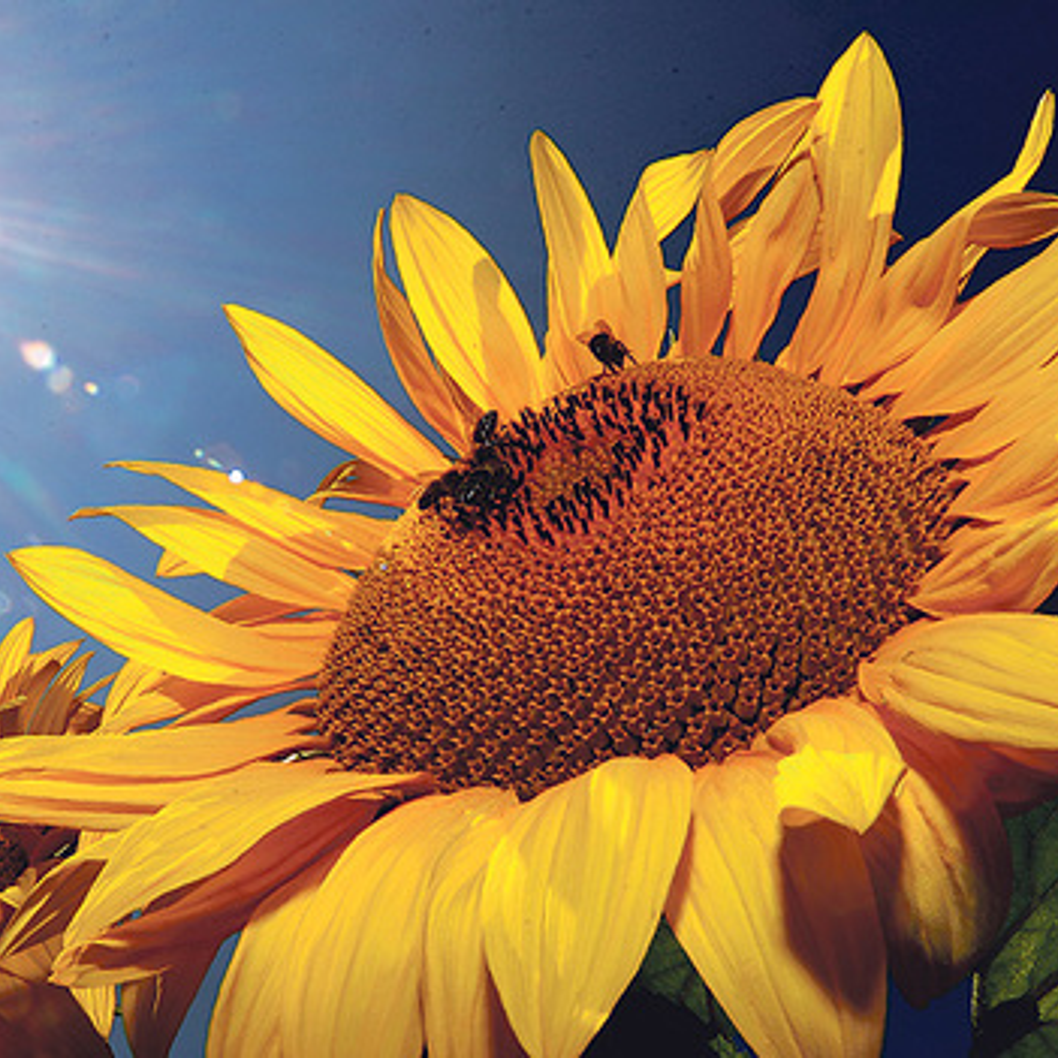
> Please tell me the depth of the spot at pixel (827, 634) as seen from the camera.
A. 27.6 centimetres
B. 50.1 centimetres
A
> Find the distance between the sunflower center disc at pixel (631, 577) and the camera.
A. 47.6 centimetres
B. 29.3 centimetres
B
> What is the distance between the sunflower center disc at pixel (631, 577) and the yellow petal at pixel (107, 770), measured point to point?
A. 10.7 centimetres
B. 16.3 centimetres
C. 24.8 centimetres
A
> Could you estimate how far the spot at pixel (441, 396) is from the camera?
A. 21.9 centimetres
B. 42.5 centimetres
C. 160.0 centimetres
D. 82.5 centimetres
B
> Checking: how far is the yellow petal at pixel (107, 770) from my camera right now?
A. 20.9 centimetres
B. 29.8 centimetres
B
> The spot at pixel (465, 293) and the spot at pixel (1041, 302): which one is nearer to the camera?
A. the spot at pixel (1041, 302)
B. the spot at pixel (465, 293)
A
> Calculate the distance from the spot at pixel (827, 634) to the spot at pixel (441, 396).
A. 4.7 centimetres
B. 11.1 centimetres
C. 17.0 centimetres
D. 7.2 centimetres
C
